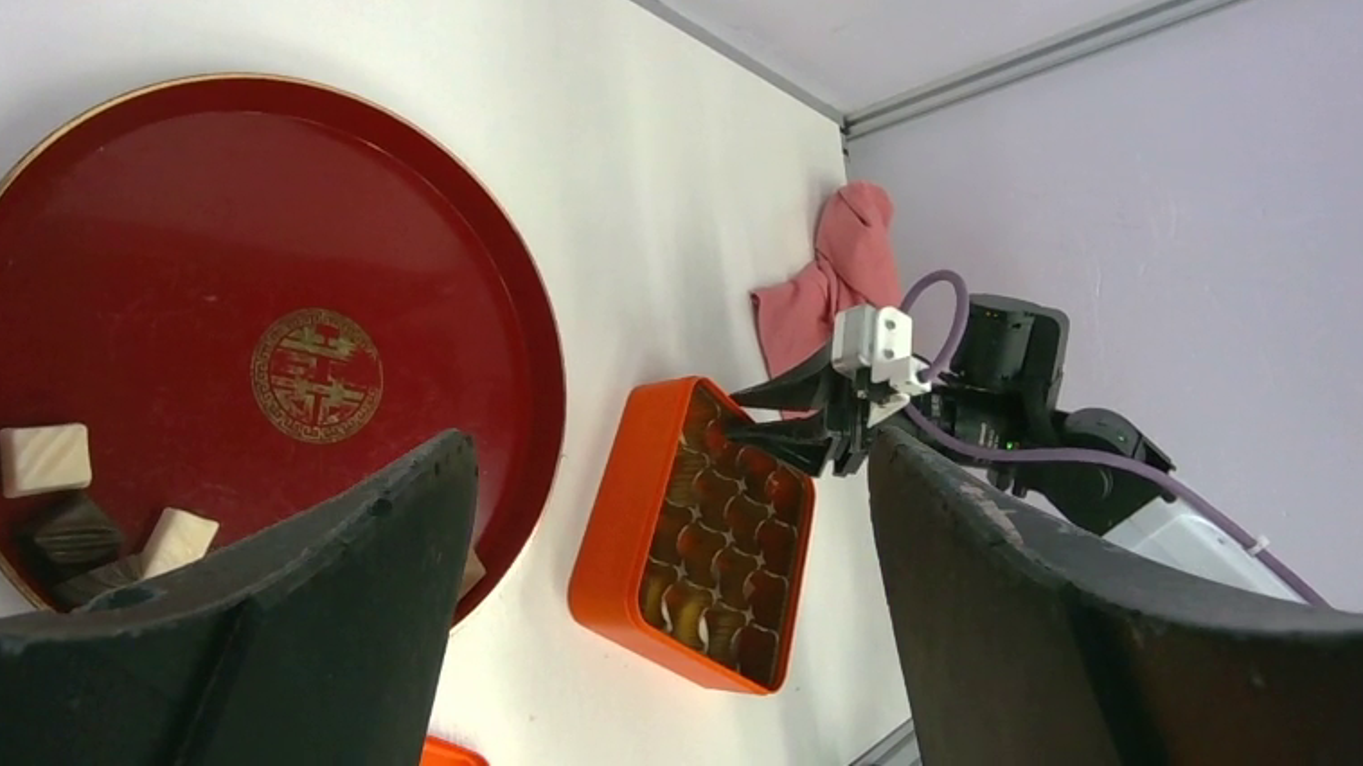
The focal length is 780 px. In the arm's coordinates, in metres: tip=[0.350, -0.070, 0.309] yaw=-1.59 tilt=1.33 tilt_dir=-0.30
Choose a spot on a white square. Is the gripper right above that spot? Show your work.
White square: at (45, 452)
Going straight down, the gripper lands at: (164, 520)
Error right in the image ≈ -0.045 m
Error up in the image ≈ 0.022 m
Image right, in the arm's axes = (cos(yaw), sin(yaw)) = (cos(-1.59), sin(-1.59)) = (-0.019, -1.000)
Image up, in the arm's axes = (-sin(yaw), cos(yaw)) = (1.000, -0.019)
Move = error right · image right + error up · image up = -0.045 · (-0.019, -1.000) + 0.022 · (1.000, -0.019) = (0.023, 0.045) m
New position = tip + move = (0.350, -0.070) + (0.023, 0.045) = (0.373, -0.025) m
Distance to move = √(0.023² + 0.045²) = 0.051 m
Lined up (within 0.02 m)? 0.051 ≥ 0.02, so no
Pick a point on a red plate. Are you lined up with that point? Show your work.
Red plate: at (245, 290)
Going straight down, the gripper lands at: (164, 520)
Error right in the image ≈ 0.018 m
Error up in the image ≈ 0.111 m
Image right, in the arm's axes = (cos(yaw), sin(yaw)) = (cos(-1.59), sin(-1.59)) = (-0.019, -1.000)
Image up, in the arm's axes = (-sin(yaw), cos(yaw)) = (1.000, -0.019)
Move = error right · image right + error up · image up = 0.018 · (-0.019, -1.000) + 0.111 · (1.000, -0.019) = (0.111, -0.020) m
New position = tip + move = (0.350, -0.070) + (0.111, -0.020) = (0.461, -0.090) m
Distance to move = √(0.111² + (-0.020)²) = 0.113 m
Lined up (within 0.02 m)? 0.113 ≥ 0.02, so no
